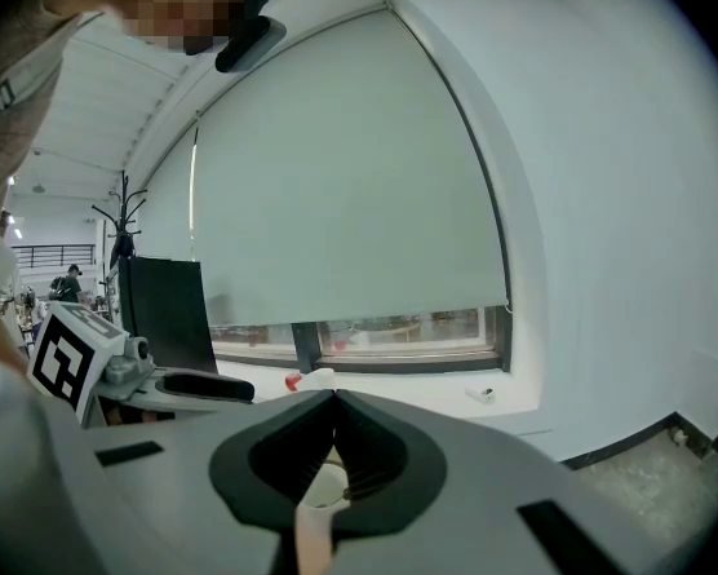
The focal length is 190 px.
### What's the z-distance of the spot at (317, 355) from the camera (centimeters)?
97.0

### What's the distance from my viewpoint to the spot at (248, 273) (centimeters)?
92.8

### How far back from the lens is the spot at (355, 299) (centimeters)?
76.1

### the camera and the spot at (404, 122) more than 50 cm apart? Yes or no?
Yes

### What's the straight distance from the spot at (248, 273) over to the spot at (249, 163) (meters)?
0.625

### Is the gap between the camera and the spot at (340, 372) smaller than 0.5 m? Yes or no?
No

